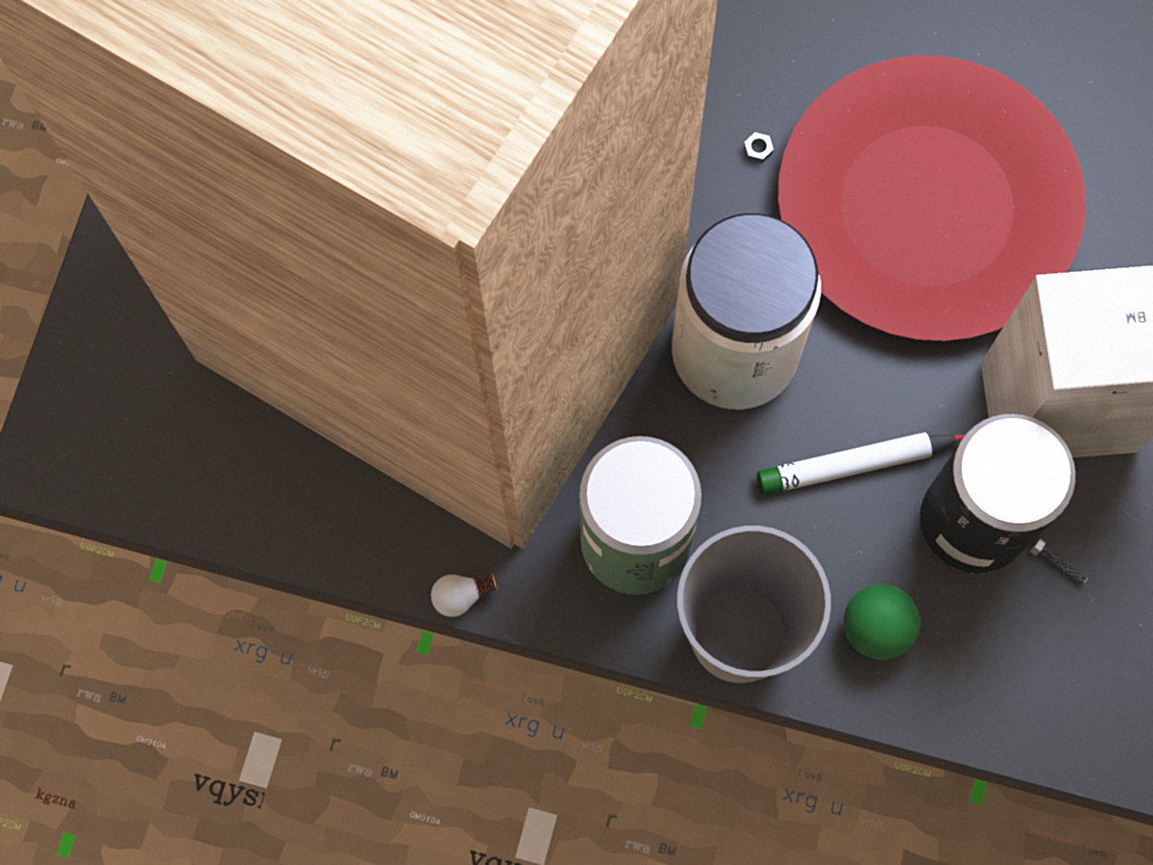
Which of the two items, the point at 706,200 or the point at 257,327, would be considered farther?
the point at 706,200

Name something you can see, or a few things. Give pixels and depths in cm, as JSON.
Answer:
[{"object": "can", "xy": [638, 514], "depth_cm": 104.4}, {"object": "box", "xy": [1079, 359], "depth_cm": 102.9}]

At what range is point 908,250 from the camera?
3.966 feet

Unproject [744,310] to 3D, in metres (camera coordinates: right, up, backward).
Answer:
(0.092, 0.066, -1.058)

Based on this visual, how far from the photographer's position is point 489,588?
1.142 m

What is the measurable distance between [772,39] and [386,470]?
37.8cm

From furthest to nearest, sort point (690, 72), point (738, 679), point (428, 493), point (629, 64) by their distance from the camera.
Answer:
point (428, 493)
point (738, 679)
point (690, 72)
point (629, 64)

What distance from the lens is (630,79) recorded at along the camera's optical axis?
30.04 inches

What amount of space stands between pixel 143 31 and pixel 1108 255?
0.706m

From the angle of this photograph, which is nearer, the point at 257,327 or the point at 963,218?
the point at 257,327

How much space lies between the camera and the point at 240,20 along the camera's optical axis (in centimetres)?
70.6

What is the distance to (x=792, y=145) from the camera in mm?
1211

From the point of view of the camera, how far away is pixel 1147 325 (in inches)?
40.71

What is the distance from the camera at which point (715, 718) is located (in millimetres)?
1796

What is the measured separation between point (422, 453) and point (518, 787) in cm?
79.4

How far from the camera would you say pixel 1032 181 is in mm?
1215

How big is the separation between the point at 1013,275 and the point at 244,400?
48.1 centimetres

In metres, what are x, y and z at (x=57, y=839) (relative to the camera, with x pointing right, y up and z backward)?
(-0.476, -0.373, -1.771)
